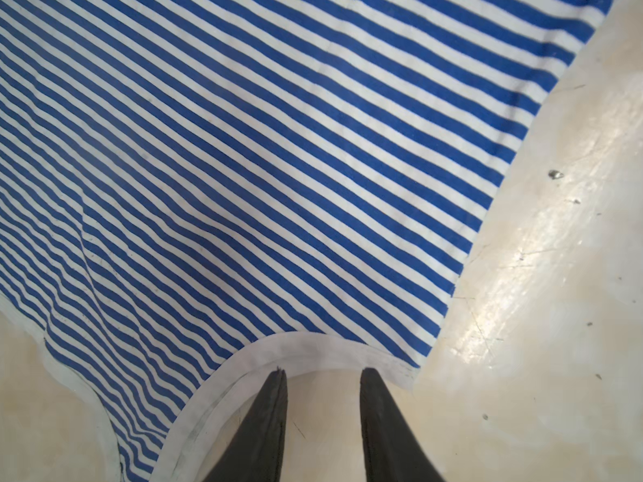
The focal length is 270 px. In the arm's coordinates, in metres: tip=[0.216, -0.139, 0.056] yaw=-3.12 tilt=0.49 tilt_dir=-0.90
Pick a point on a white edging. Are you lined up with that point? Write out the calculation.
White edging: pixel (306, 350)
Going straight down, the gripper lands at: (344, 331)
Gap right in the image ≈ -0.021 m
Gap up in the image ≈ -0.013 m
Image right, in the arm's axes = (cos(yaw), sin(yaw)) = (cos(-3.12), sin(-3.12)) = (-1.000, -0.022)
Image up, in the arm's axes = (-sin(yaw), cos(yaw)) = (0.022, -1.000)
Move = gap right × image right + gap up × image up = -0.021 × (-1.000, -0.022) + (-0.013) × (0.022, -1.000) = (0.021, 0.013) m
Target = tip + move = (0.216, -0.139) + (0.021, 0.013) = (0.237, -0.126) m
Distance to move = √(0.021² + 0.013²) = 0.025 m
Lined up (within 0.02 m)? 0.025 ≥ 0.02, so no
